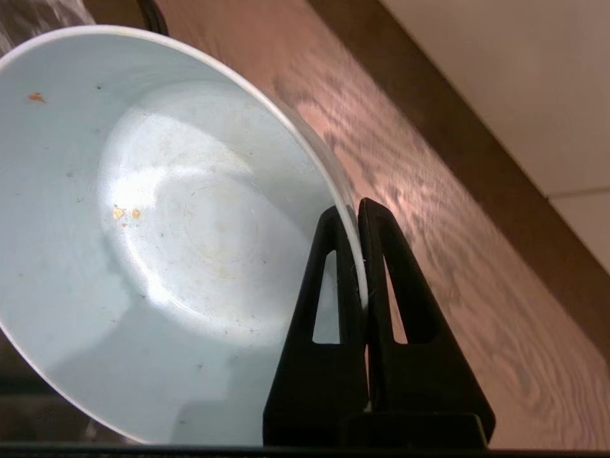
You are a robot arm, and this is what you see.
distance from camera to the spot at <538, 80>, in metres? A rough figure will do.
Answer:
0.41
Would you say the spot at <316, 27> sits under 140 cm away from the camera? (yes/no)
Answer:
yes
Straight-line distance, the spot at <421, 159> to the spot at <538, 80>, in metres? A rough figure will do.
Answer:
0.26
